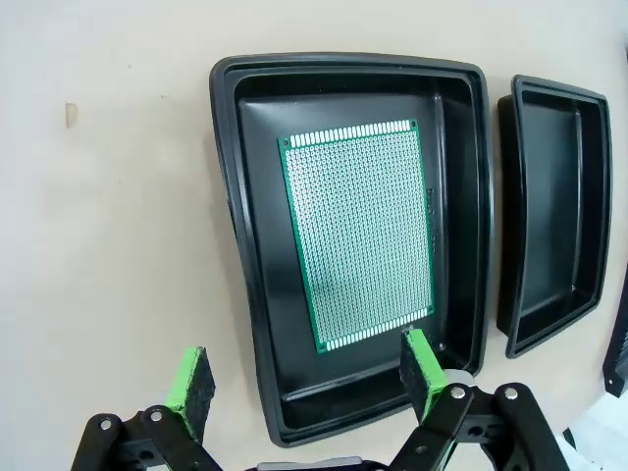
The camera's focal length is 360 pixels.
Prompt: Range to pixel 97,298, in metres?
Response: Roughly 0.153 m

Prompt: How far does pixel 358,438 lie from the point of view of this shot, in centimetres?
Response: Roughly 22.2 cm

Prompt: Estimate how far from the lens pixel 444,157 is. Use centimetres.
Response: Roughly 19.4 cm

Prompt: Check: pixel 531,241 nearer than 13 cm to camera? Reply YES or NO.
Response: NO

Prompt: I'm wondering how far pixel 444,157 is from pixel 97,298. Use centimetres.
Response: Roughly 20.4 cm

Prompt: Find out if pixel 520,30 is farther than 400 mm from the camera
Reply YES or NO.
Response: NO

